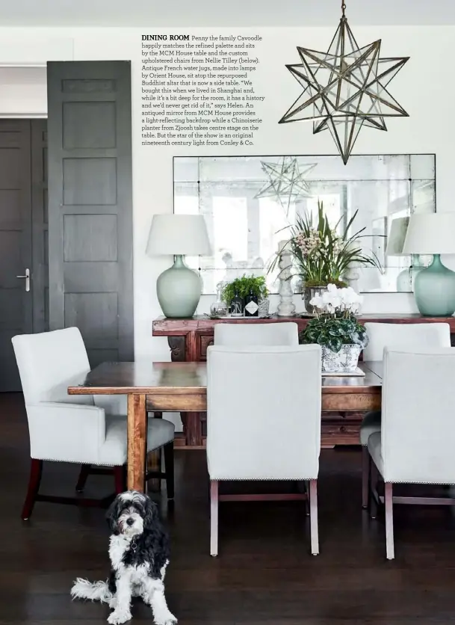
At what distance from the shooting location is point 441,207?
15.8 ft

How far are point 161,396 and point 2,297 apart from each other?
4.06 m

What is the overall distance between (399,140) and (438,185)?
0.43 m

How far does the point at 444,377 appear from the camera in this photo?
2576 mm

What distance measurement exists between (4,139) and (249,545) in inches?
192

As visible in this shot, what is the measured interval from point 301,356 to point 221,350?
315 mm

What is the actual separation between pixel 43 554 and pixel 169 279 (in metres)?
2.14

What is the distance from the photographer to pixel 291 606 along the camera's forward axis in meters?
2.29

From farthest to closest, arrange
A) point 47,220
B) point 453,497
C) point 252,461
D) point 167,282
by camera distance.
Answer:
point 47,220 → point 167,282 → point 453,497 → point 252,461

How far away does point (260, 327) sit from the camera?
3816 mm

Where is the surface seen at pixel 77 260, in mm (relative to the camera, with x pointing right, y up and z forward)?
(-1075, 372, 4758)

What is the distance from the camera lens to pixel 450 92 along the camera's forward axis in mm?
4758

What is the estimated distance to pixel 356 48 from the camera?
279cm

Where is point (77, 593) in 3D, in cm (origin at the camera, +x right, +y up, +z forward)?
(-53, -99, 235)

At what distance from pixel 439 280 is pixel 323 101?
195 cm

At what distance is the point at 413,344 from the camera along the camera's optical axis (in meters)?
3.61

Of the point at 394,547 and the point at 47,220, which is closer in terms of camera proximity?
the point at 394,547

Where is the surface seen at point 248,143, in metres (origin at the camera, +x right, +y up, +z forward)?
(0.15, 1.21, 4.78)

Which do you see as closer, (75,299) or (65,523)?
(65,523)

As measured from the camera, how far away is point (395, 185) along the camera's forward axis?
4.77 m

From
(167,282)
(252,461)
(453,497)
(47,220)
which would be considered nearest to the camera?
(252,461)

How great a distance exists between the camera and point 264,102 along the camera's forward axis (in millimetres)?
4762

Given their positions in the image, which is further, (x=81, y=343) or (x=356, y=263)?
(x=356, y=263)
